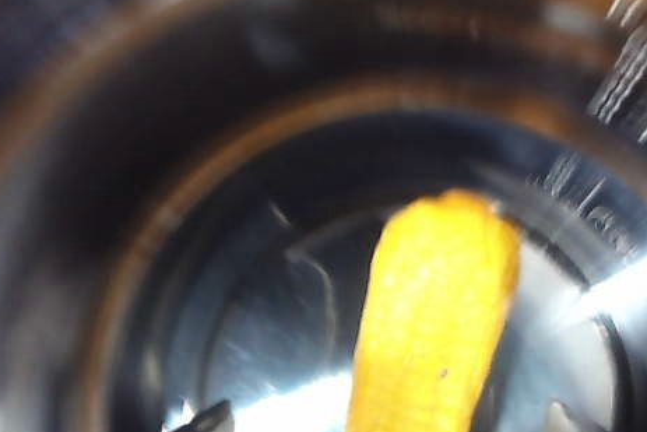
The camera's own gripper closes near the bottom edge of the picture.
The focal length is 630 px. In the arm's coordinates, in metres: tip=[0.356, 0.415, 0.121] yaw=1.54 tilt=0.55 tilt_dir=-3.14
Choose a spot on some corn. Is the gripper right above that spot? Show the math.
Corn: pixel (421, 407)
Spot straight below the gripper: (391, 415)
Offset right in the picture ~ 0.007 m
Offset up in the picture ~ 0.002 m
Picture right, in the arm's axes = (cos(yaw), sin(yaw)) = (cos(1.54), sin(1.54)) = (0.031, 1.000)
Picture up, in the arm's axes = (-sin(yaw), cos(yaw)) = (-1.000, 0.031)
Move = offset right * picture right + offset up * picture up = 0.007 * (0.031, 1.000) + 0.002 * (-1.000, 0.031) = (-0.002, 0.007) m
Target = tip + move = (0.356, 0.415) + (-0.002, 0.007) = (0.354, 0.422) m
Distance to move = sqrt((-0.002)**2 + 0.007**2) = 0.007 m
Lined up (within 0.02 m)? 0.007 < 0.02, so yes
